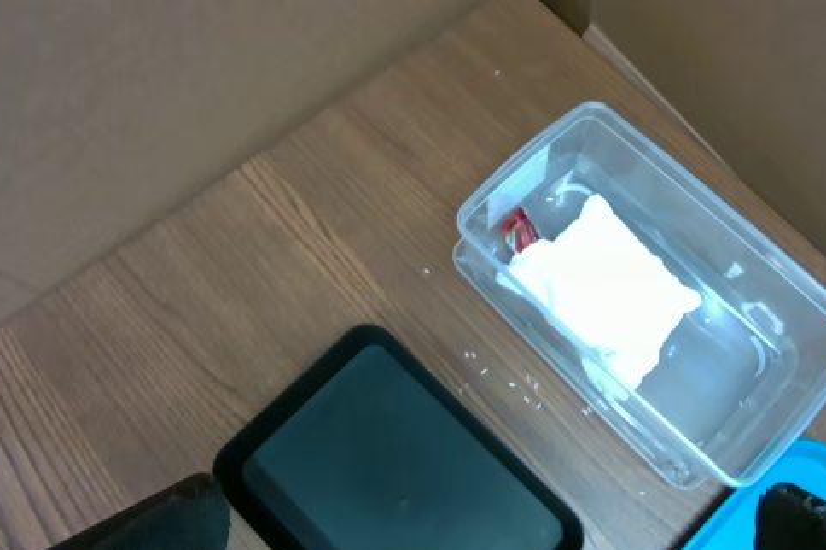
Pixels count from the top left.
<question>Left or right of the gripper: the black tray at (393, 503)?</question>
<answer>left</answer>
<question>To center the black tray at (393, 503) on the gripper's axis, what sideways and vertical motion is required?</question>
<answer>0.089 meters left, then 0.292 meters down</answer>
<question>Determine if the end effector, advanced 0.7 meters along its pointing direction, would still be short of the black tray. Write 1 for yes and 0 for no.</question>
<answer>0</answer>
